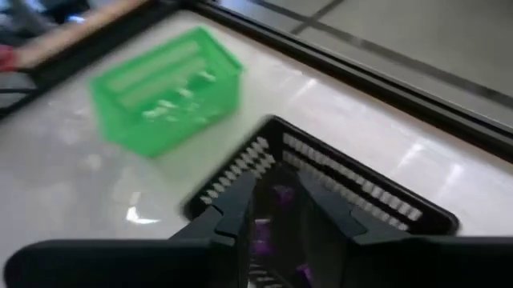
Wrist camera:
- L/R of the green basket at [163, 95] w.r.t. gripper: left
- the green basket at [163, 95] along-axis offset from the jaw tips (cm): 24.1
